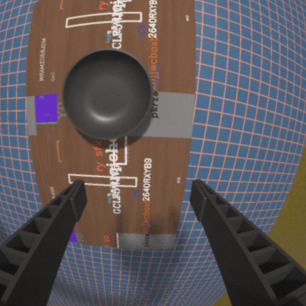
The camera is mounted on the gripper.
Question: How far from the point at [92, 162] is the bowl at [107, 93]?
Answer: 10.5 centimeters

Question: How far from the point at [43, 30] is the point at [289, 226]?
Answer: 272.8 centimeters

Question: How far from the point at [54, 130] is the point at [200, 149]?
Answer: 22.6 centimeters

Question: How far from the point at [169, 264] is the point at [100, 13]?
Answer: 49.0 centimeters

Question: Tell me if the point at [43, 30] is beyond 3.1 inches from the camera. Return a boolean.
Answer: True

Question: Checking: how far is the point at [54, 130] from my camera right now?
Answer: 23.0 centimeters

